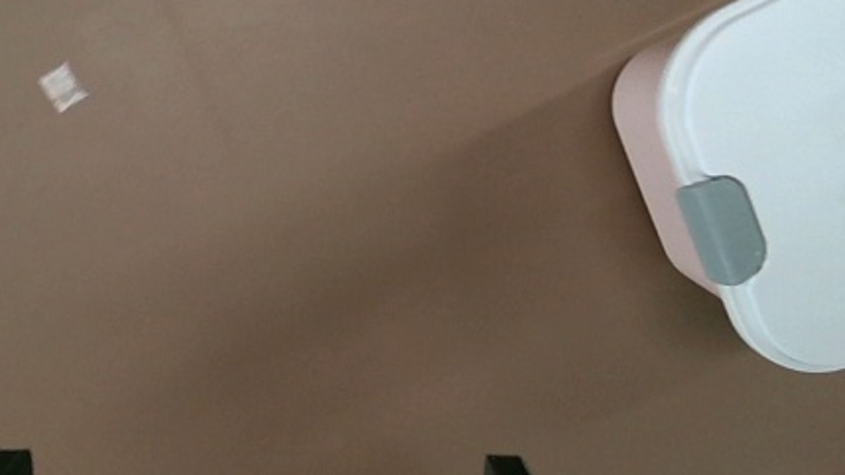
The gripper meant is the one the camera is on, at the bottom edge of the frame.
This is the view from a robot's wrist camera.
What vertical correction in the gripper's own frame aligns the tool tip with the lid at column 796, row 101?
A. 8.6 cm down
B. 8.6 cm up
B
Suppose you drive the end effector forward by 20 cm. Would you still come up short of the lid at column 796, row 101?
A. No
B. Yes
B
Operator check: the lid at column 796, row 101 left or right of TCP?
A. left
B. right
B
